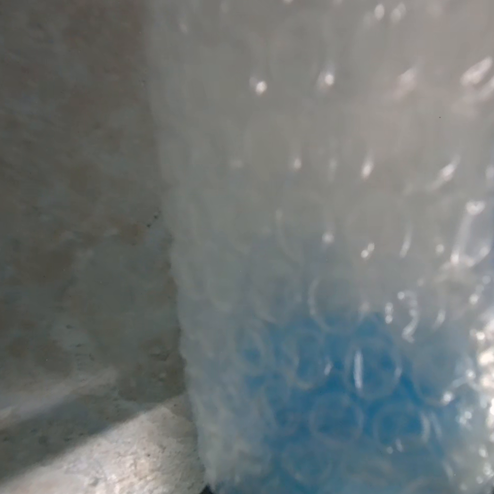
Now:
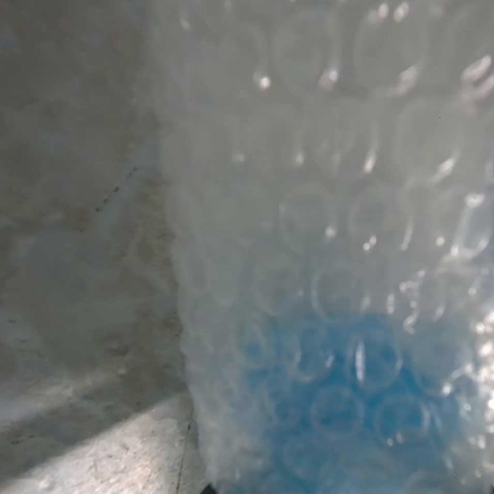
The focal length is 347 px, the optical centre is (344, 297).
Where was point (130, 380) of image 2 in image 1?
[169, 383]
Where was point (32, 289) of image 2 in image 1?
[89, 298]
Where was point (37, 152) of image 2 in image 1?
[100, 173]
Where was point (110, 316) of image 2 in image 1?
[154, 323]
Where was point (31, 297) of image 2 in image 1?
[88, 305]
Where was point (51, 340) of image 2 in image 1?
[103, 345]
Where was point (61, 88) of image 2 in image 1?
[122, 115]
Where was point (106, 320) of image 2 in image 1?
[151, 327]
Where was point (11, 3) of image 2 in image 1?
[84, 41]
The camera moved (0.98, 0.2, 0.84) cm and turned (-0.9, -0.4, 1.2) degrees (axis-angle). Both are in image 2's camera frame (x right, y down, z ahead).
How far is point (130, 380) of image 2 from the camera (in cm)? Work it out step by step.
In image 1: (169, 383)
Lens distortion: small, but non-square pixels can throw off triangulation
Depth by eye ~ 10.8 cm
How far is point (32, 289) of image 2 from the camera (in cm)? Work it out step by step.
In image 1: (89, 298)
Lens distortion: small
Corrected for the turn = (89, 298) rotated by (0.9, 0.4, -1.2) degrees = (93, 298)
Shift in x = 93 - 32 = 61 px
Pixels from centre = 93 - 344 = -251 px
Depth = (focal length * move right - pixels from centre * move ahead) / shift = (347 * 0.98 - (-251) * 0.84) / 61 = (340.06 - (-210.84)) / 61 = 550.9 / 61 = 9.0 cm
